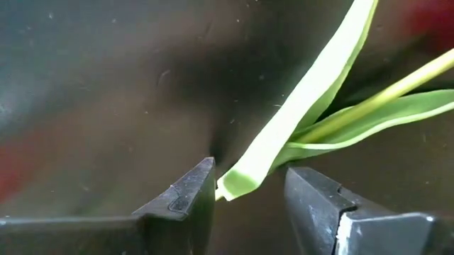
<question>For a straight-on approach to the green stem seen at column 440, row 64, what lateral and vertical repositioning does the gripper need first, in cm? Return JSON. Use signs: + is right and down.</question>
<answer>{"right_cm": 5.7, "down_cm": -4.9}</answer>
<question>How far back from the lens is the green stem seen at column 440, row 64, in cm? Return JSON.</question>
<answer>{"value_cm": 7.3}</answer>
